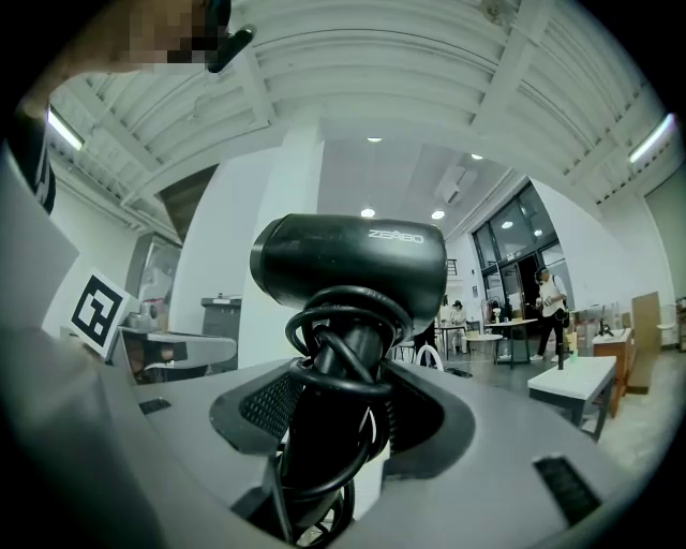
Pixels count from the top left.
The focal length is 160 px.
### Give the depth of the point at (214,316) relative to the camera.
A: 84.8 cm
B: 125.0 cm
A

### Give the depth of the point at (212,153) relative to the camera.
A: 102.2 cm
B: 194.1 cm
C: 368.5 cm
A

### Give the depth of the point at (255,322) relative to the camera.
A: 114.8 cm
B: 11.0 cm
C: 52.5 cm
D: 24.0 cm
C

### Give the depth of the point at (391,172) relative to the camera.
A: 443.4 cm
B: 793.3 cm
A

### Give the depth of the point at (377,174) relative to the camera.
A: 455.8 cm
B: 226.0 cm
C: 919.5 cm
A

